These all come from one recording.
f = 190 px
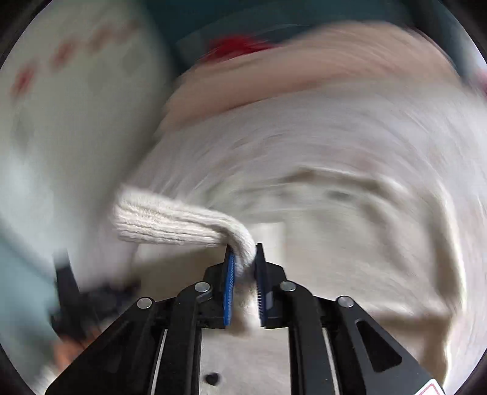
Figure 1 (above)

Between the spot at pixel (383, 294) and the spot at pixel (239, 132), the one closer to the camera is the spot at pixel (383, 294).
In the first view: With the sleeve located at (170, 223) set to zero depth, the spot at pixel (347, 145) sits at 16.4cm.
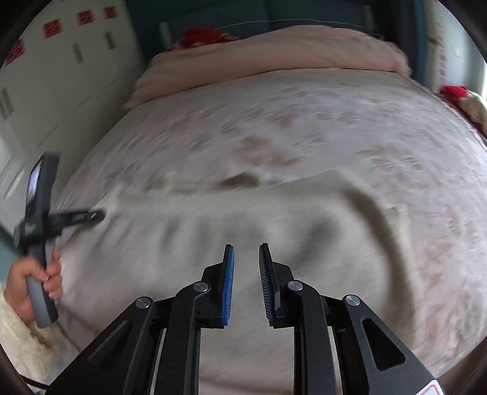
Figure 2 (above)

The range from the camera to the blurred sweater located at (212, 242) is 23.0cm.
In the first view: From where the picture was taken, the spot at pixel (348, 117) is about 33.5cm away.
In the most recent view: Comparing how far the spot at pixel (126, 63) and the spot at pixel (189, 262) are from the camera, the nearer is the spot at pixel (189, 262).
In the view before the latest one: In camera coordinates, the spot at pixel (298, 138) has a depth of 34.3cm.
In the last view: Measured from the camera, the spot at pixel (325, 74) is 62.1cm away.
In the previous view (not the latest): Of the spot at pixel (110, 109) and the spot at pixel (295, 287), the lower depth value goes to the spot at pixel (295, 287).
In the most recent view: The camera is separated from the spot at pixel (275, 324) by 6.7cm.
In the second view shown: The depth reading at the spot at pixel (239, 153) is 33.7cm.
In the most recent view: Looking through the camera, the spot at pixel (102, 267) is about 23.8cm away.
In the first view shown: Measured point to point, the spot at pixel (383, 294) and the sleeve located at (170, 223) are 19.2cm apart.
